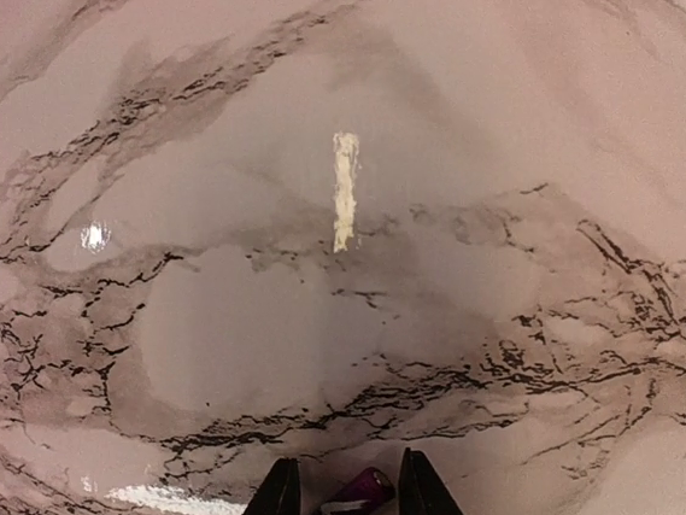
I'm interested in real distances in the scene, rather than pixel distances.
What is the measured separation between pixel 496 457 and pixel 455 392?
0.022 m

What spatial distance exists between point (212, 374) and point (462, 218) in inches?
2.89

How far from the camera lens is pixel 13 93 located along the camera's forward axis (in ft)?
0.362

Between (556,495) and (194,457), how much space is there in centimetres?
10.0

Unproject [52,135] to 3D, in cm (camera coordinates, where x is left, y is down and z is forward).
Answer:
(9.4, -4.0, 10.7)

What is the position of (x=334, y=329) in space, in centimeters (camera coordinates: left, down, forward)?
(0.2, 1.7, 9.8)

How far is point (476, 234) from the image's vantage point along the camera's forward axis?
97 millimetres

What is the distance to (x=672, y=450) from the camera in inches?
3.52

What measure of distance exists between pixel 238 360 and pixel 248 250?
2.7cm

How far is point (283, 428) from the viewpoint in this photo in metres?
0.097

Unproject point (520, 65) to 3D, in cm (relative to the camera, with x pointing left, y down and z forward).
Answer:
(-4.9, -5.3, 9.9)

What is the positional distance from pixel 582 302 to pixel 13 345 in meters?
0.171

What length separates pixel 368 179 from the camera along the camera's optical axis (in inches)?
3.93

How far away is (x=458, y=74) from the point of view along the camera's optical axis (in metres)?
0.100

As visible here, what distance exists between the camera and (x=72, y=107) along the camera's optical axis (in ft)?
0.353

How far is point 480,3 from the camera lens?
0.101 m

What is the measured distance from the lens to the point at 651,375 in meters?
0.092

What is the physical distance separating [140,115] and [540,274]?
11.7 centimetres
